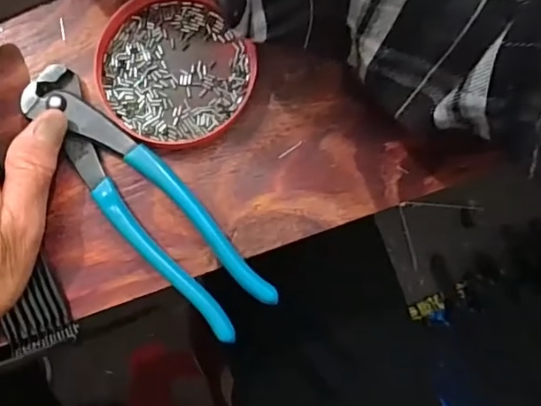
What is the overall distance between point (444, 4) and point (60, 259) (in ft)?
0.671

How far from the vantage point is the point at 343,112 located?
290mm

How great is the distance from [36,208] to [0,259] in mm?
29

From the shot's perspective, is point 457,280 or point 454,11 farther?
point 457,280

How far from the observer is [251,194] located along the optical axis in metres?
0.281

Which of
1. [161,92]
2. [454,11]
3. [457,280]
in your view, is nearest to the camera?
[454,11]

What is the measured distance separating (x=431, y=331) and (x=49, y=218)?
0.922 m

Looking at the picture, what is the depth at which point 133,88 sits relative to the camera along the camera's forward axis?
0.898 feet

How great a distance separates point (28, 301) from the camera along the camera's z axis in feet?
0.849

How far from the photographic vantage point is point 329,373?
0.485 meters

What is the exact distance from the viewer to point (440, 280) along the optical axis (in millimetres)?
1098

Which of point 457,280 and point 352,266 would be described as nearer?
point 352,266

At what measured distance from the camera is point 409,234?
1.093m

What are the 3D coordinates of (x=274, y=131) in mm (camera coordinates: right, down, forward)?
(-1, -37, 285)

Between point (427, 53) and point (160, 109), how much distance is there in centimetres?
12.7

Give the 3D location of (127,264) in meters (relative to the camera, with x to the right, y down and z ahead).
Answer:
(-0.076, 0.032, 0.270)

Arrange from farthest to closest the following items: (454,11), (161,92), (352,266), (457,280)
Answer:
(457,280) > (352,266) > (161,92) > (454,11)

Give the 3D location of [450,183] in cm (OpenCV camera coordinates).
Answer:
(32.4, -3.7, 112.6)

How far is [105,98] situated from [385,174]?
14.8 cm

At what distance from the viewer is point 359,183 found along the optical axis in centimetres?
28.7

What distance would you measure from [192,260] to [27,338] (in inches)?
3.78

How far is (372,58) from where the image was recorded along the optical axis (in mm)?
236
